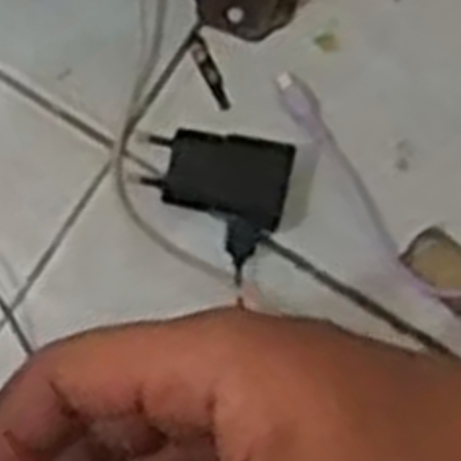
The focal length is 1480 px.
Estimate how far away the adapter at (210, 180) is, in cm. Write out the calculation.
Edge pixels: (151, 139), (292, 169)
Physical size ≈ 6.2 cm
Size in pixels = √((292 − 151)² + (169 − 139)²) = 144 px
Distance = focal length × physical size ÷ size in pixels = 1480 × 6.2 ÷ 144 = 63.7 cm
